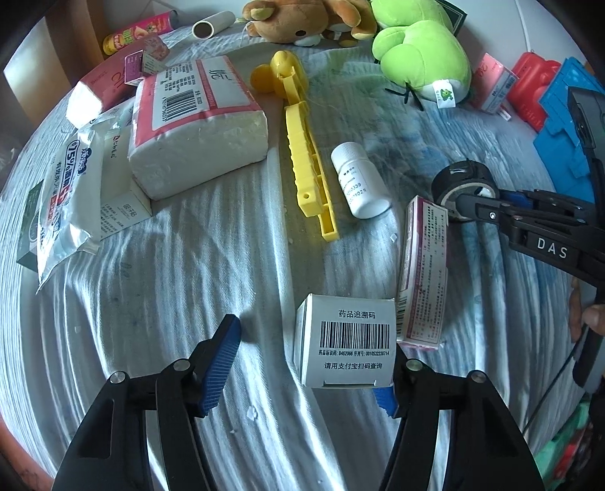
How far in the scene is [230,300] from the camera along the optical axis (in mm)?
126

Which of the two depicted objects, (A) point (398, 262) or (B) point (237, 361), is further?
(A) point (398, 262)

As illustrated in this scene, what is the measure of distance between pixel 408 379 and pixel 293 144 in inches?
4.64

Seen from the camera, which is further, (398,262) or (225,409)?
(398,262)

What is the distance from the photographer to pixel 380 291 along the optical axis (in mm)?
134

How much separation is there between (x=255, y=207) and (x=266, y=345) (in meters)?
0.09

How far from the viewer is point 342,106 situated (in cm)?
19.0

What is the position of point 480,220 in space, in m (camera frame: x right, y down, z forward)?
(0.133, -0.028, 0.130)

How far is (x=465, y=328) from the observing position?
0.430 feet

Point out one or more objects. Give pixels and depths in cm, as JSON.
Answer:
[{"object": "white box", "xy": [346, 342], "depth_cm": 7.0}, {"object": "pink carton", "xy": [424, 272], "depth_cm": 12.5}, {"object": "wrapped white tissue pack", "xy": [197, 125], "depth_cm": 10.3}]

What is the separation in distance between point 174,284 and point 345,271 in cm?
10.3

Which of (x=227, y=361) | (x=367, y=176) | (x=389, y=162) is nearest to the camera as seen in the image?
(x=227, y=361)

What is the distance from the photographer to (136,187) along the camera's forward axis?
11.6 centimetres

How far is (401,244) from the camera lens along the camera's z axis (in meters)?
0.14

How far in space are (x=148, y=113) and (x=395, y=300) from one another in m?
0.20

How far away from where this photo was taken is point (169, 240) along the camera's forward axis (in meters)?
0.13

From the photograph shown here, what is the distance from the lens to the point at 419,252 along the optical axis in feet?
0.42

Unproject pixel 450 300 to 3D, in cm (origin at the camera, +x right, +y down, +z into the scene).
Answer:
(10.7, 3.0, 13.7)
